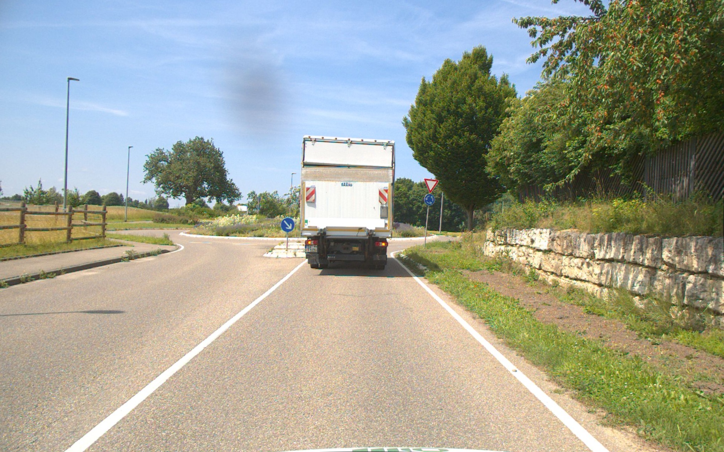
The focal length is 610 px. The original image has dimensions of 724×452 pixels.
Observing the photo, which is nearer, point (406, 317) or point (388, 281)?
point (406, 317)

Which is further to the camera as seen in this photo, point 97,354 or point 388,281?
point 388,281

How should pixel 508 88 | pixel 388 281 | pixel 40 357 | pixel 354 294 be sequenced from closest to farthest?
pixel 40 357 → pixel 354 294 → pixel 388 281 → pixel 508 88

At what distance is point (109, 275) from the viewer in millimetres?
15165

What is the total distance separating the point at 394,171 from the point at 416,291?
168 inches

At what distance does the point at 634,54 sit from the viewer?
784 centimetres

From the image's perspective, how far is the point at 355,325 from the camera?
875cm

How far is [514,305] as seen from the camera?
10624 mm

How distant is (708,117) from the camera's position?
11.4m

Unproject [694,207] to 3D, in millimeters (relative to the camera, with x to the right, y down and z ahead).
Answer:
(5659, -241, 10554)

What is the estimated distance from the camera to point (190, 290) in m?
12.5

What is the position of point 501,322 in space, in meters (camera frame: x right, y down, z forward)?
(1.97, 1.42, 8.99)

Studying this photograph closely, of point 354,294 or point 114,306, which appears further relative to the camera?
point 354,294

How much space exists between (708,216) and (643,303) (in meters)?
1.76

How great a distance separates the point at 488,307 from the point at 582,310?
1935mm

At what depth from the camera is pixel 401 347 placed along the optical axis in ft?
24.1

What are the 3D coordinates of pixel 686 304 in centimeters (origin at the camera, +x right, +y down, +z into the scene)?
(473, 117, 905)

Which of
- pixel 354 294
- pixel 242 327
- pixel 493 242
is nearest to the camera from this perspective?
pixel 242 327

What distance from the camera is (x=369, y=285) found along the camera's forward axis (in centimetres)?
1426

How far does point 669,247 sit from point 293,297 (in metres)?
6.75

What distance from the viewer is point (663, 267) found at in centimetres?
998

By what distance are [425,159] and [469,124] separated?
3353 millimetres

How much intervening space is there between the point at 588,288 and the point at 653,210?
2.07 meters
